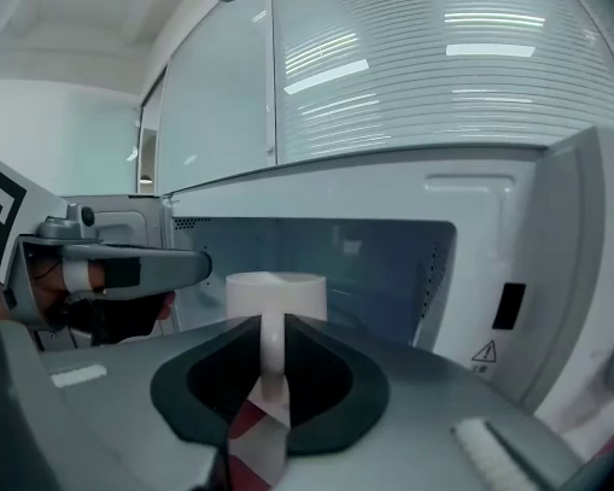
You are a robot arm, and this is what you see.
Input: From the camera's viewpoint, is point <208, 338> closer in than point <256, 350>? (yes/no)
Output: yes
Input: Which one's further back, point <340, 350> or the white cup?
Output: My answer is the white cup.
